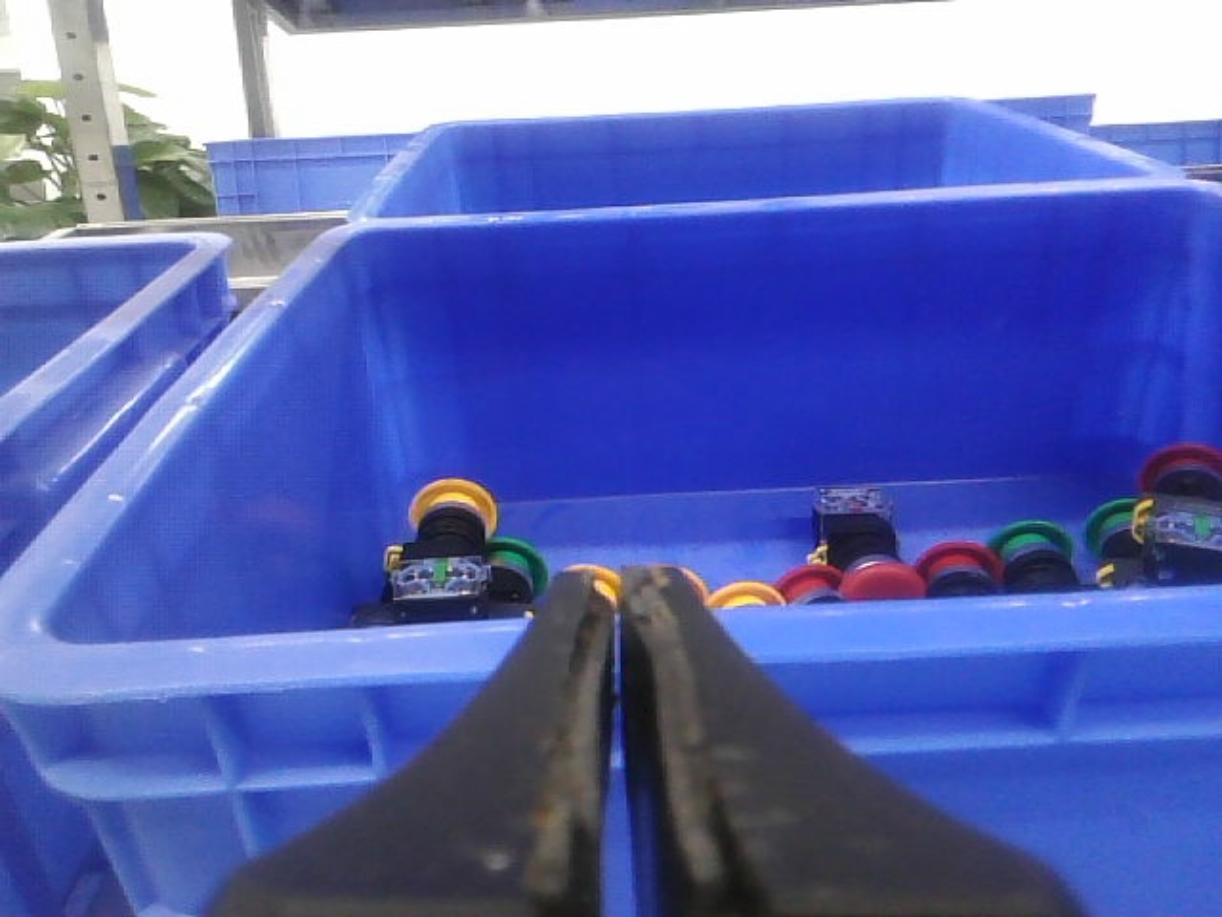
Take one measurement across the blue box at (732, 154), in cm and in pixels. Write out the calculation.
True span: about 42.5 cm
Edge pixels: (382, 173), (1078, 137)
Span in pixels = sqrt((1078 - 382)^2 + (173 - 137)^2) = 697 px
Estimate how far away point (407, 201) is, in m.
0.575
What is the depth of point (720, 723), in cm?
7.8
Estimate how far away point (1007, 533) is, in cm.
42.3
